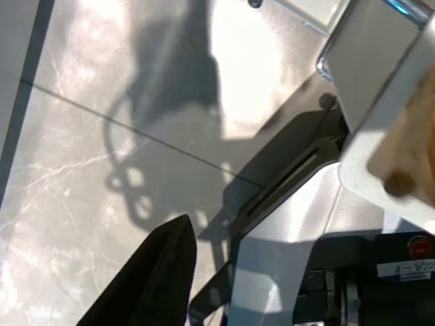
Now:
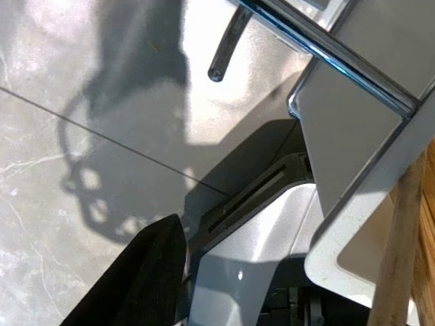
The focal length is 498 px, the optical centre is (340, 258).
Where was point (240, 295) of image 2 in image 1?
[279, 275]
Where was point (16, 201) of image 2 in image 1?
[68, 200]
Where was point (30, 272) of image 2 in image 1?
[83, 268]
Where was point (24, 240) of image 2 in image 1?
[76, 238]
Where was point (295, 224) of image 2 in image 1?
[329, 203]
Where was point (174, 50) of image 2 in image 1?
[206, 53]
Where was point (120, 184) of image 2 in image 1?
[163, 180]
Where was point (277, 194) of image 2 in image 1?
[310, 173]
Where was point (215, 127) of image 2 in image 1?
[249, 121]
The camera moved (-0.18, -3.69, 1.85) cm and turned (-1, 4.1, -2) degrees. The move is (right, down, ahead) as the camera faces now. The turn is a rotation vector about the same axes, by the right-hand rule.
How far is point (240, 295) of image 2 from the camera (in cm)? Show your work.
Same point in image 1: (279, 275)
Lens distortion: small
Without the rotation = (279, 275) rotated by (1, -4.1, 2) degrees = (242, 264)
Disparity in y = 264 - 295 = -31 px
Pixels from centre = 264 - 258 = 6 px
Depth = (focal length * move down - pixels from centre * move ahead) / disparity = (498 * (-3.69) - 6 * 1.85) / (-31) = (-1837.62 - 11.1) / (-31) = -1848.72 / (-31) = 59.6 cm
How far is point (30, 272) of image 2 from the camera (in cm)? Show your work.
Same point in image 1: (83, 268)
Lens distortion: small
Without the rotation = (83, 268) rotated by (1, -4.1, 2) degrees = (36, 250)
Disparity in y = 250 - 272 = -22 px
Pixels from centre = 250 - 258 = -8 px
Depth = (focal length * move down - pixels from centre * move ahead) / disparity = (498 * (-3.69) - (-8) * 1.85) / (-22) = (-1837.62 - (-14.8)) / (-22) = -1822.82 / (-22) = 82.9 cm
